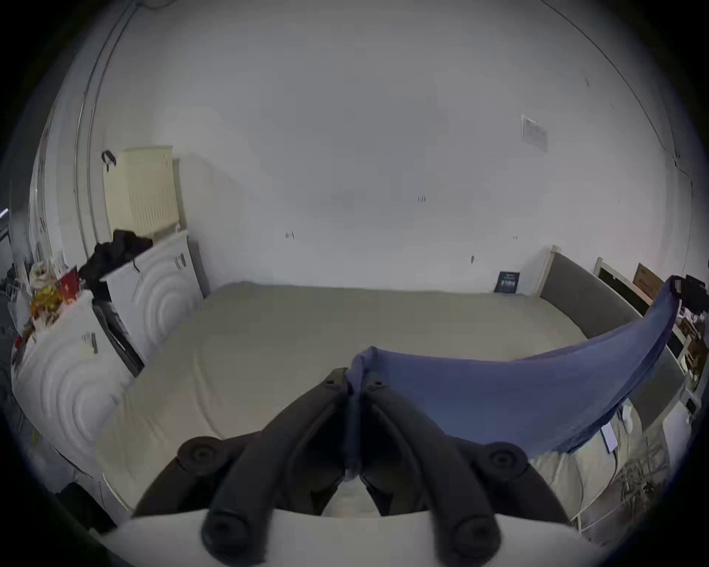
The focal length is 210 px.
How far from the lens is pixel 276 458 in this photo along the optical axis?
4.4 cm

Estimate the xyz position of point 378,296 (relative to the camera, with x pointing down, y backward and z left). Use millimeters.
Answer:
(59, -1024, -114)

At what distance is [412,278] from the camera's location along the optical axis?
3.600ft

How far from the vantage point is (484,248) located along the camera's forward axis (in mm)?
999

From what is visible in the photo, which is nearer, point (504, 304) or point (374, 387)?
point (374, 387)

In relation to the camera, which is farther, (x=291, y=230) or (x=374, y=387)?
(x=291, y=230)

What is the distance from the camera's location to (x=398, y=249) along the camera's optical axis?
1027mm

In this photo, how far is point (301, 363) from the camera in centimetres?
63.1

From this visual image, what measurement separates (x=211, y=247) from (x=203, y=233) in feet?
0.342

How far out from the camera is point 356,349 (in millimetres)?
701

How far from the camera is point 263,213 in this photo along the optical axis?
3.152ft

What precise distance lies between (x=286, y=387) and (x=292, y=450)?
58.1 cm

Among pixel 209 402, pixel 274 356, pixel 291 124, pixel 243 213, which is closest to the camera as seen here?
pixel 209 402

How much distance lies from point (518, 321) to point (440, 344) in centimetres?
49.2

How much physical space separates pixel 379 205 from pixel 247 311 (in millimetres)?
776

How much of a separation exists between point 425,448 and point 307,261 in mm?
1074

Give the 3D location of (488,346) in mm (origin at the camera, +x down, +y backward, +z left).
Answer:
(242, -692, -524)

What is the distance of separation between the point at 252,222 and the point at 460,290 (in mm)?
1212

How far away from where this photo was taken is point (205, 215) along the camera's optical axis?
3.134ft

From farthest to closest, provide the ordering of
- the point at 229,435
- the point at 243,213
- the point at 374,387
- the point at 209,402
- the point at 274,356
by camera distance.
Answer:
1. the point at 243,213
2. the point at 274,356
3. the point at 209,402
4. the point at 229,435
5. the point at 374,387

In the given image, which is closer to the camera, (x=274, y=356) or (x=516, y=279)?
(x=274, y=356)

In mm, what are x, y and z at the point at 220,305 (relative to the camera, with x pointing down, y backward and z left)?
(102, -883, 657)

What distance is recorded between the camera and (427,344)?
2.368 ft
